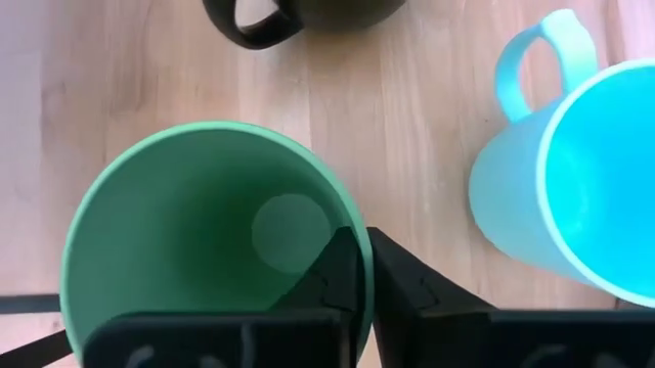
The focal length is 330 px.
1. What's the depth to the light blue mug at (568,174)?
0.194 meters
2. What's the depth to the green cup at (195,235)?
0.139 meters
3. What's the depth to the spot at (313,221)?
0.174 meters
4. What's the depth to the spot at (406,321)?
0.064 meters
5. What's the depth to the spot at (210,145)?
0.103 meters
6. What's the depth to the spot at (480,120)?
0.206 meters
